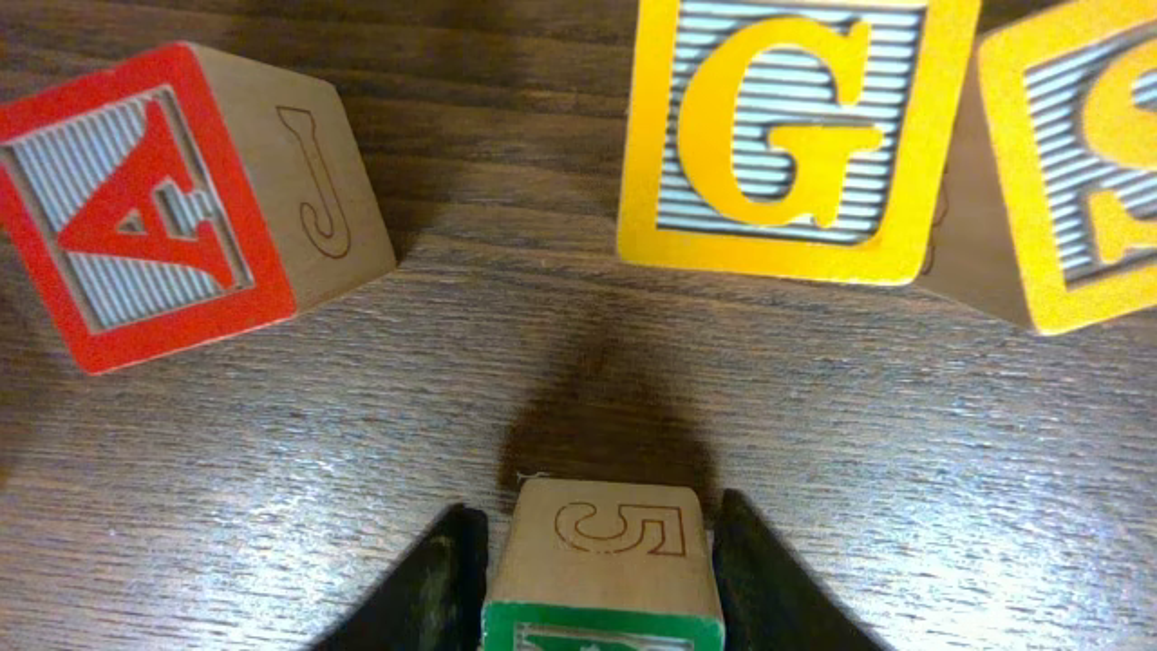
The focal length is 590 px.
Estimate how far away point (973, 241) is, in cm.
6.1
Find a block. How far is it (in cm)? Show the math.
Position in the image: (190, 216)
Opposite edges: (135, 58), (231, 333)
Apparent size = √((231 - 135)² + (333 - 58)²) = 291 px
Actual size ≈ 3.0 cm
Distance = focal length · actual size / apparent size = 590 · 3.0 / 291 = 6.1 cm
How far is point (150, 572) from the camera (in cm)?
11.6
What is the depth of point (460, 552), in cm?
8.7
